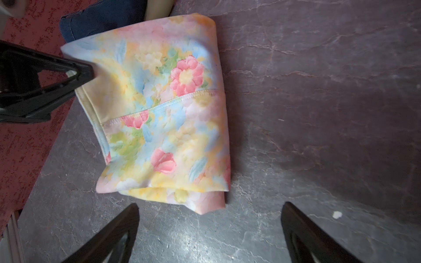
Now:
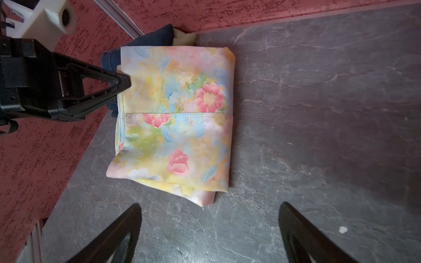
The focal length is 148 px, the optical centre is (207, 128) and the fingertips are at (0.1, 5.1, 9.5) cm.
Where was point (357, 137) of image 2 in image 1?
[359, 109]
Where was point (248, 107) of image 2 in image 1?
[235, 80]
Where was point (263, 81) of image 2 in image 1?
[252, 47]
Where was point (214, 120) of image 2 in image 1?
[195, 101]
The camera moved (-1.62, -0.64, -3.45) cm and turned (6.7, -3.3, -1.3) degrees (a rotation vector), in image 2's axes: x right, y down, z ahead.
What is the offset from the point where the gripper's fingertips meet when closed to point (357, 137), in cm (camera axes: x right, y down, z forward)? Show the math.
In image 1: (359, 109)
Lens distortion: small
Corrected for the turn = (359, 109) rotated by (-6.7, 3.3, 1.3) degrees = (377, 129)
Parallax in x = 377 - 357 = 20 px
Pixels from centre = 377 - 207 = 170 px
Depth = (focal length · move right - pixels from centre · move ahead) / parallax = (148 · (-1.62) - 170 · (-3.45)) / 20 = (-239.76 - (-586.5)) / 20 = 346.74 / 20 = 17.3 cm
Right of the camera ≈ 17.6 cm
Down from the camera ≈ 0.9 cm
Offset = (right, down, depth) - fingertips = (17.6, 0.9, 17.3) - (0.1, 5.1, 9.5) = (17.5, -4.2, 7.8) cm
Would closing now pinch that exact spot? no
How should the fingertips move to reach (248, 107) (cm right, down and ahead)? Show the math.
In image 1: (235, 80)
Lens distortion: small
Corrected for the turn = (235, 80) rotated by (-6.7, 3.3, 1.3) degrees = (244, 99)
Parallax in y = 99 - 107 = -8 px, too small to triangulate
Estimated depth ≈ 25.7 cm
Right of the camera ≈ 7.2 cm
Down from the camera ≈ -3.4 cm
Offset = (right, down, depth) - fingertips = (7.2, -3.4, 25.7) - (0.1, 5.1, 9.5) = (7.1, -8.5, 16.2) cm
Would closing now pinch that exact spot? no
